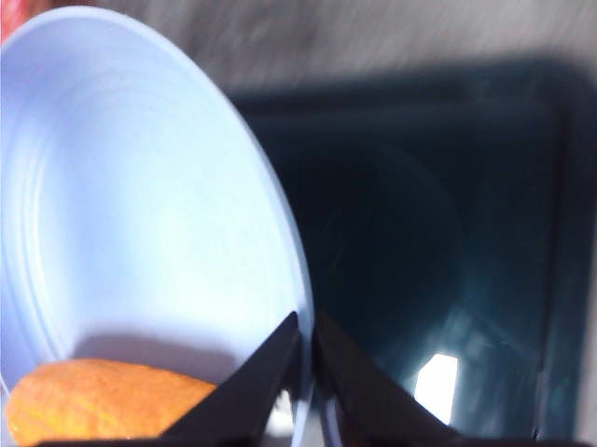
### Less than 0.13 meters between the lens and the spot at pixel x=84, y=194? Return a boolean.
false

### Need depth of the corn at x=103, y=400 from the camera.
0.137 meters

